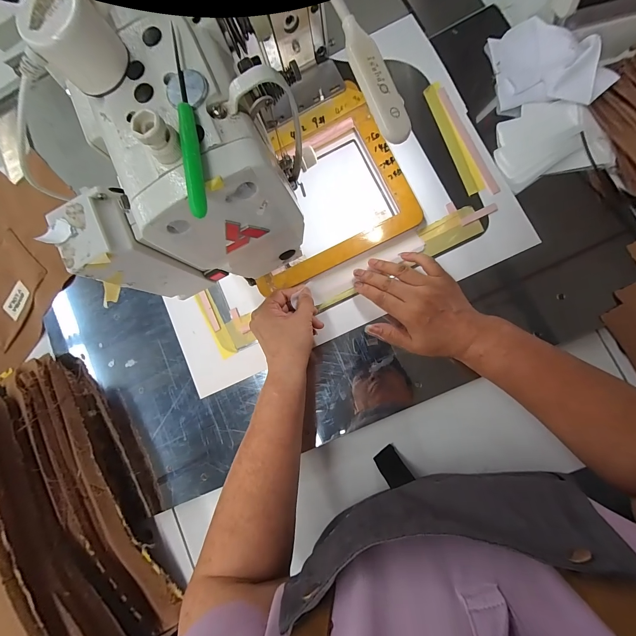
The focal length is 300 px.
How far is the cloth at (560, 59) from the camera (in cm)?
37.6
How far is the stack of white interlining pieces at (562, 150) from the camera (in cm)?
38.1
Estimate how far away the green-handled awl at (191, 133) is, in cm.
16.7
